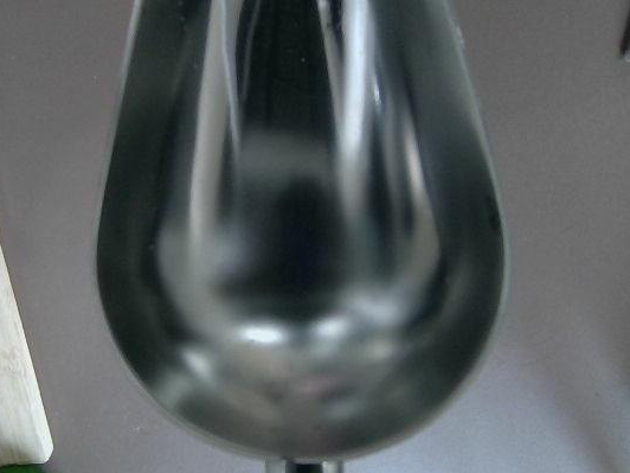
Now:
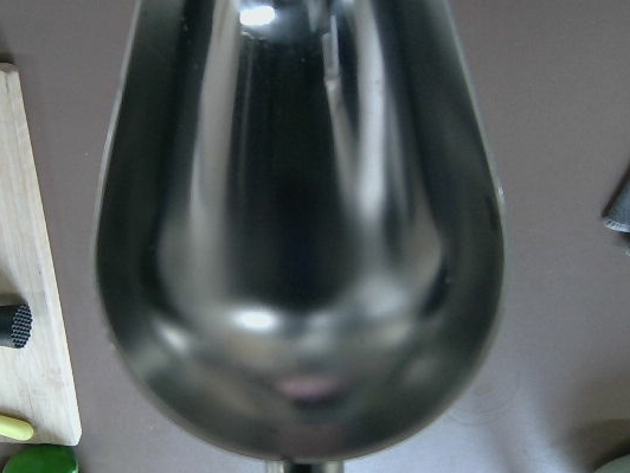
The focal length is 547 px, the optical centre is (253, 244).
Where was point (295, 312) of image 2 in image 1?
moved
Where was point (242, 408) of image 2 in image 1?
moved
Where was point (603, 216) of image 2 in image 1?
[626, 52]
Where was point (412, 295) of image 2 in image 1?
moved
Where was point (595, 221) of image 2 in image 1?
[618, 59]
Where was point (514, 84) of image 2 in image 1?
out of view
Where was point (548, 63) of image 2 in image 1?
out of view
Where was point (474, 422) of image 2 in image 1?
[529, 362]
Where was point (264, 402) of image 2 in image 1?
moved
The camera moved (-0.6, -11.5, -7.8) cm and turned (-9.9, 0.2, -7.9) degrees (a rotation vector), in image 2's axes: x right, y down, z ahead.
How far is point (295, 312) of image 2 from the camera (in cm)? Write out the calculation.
In image 1: it moved, so can't triangulate
Estimated depth ≈ 10.3 cm
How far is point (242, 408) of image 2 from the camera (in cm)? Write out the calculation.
In image 1: it moved, so can't triangulate
Estimated depth ≈ 9.5 cm
